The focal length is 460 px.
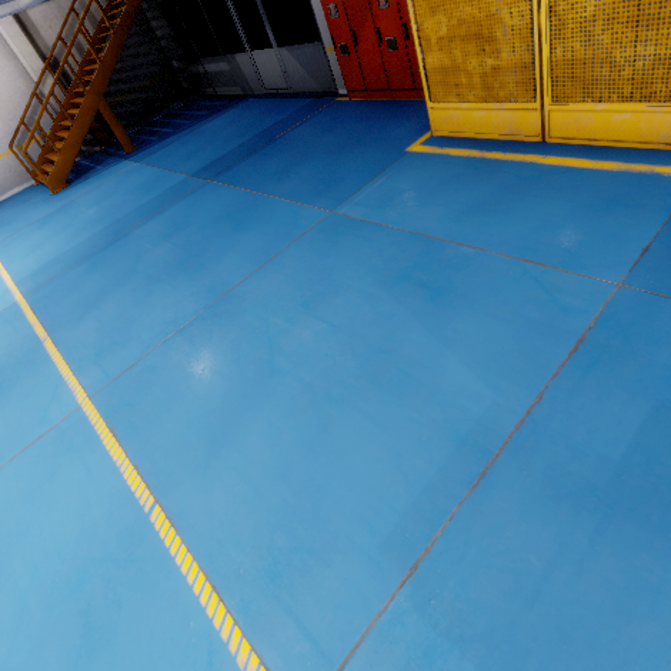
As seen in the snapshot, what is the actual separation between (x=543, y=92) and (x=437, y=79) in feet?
5.57

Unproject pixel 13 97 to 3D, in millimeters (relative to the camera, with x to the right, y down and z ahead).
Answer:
(-9360, -6954, 12972)

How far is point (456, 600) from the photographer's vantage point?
2831 millimetres

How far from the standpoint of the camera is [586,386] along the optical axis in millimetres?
3482

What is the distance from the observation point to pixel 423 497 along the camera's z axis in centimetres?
331

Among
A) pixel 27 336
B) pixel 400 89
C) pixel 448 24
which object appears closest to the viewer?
pixel 448 24

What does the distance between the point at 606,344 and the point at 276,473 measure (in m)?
2.88

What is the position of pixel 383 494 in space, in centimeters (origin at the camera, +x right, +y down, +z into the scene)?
(35, 114, 343)

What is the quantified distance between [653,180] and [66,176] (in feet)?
44.7

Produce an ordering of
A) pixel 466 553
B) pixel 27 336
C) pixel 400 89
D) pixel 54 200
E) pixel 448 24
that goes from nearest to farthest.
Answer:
pixel 466 553 → pixel 448 24 → pixel 27 336 → pixel 400 89 → pixel 54 200

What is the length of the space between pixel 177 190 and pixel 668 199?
8563 mm

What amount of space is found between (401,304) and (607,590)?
114 inches

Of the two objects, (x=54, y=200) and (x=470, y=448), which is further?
(x=54, y=200)

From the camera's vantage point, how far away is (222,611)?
10.6 feet

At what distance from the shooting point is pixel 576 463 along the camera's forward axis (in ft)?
10.3

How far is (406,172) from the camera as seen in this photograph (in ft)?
22.5

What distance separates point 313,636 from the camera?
296cm

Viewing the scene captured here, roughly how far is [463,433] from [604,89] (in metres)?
4.78

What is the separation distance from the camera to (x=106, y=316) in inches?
261

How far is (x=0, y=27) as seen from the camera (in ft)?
39.7

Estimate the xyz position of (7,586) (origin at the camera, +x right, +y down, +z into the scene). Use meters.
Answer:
(-2.65, 2.01, 3.95)

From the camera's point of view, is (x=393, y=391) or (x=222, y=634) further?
(x=393, y=391)
